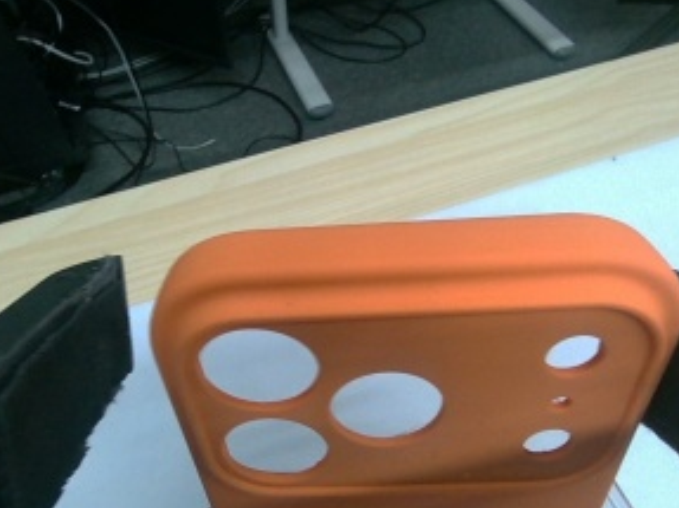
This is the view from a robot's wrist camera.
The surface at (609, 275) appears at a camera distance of 0.07 m.
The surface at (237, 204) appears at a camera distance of 0.30 m.
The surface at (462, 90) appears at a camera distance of 1.39 m.
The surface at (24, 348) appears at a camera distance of 0.06 m.
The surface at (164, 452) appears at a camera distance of 0.20 m.
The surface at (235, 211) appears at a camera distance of 0.30 m.
